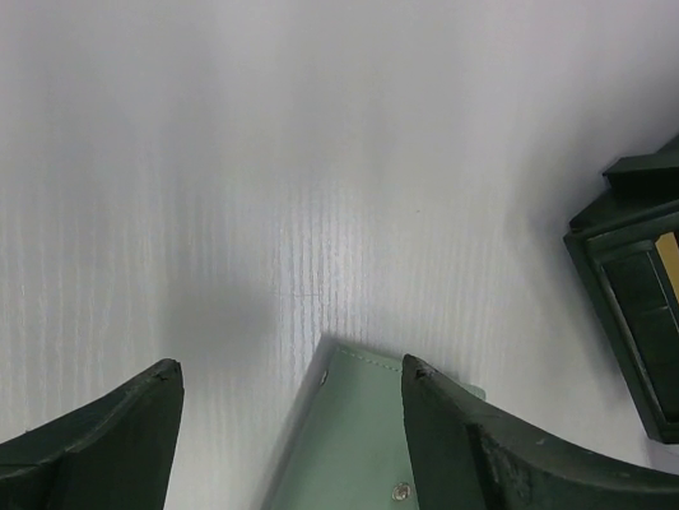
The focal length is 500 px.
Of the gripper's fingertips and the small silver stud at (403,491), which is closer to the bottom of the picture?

the small silver stud at (403,491)

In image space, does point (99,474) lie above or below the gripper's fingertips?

below

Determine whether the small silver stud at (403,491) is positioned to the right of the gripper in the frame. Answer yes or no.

yes

